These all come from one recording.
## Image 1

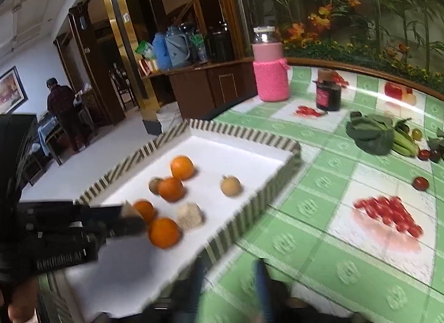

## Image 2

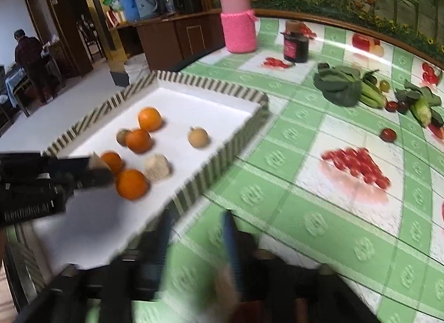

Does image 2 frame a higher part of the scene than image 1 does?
no
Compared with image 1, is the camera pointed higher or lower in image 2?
lower
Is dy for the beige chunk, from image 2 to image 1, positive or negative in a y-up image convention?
negative
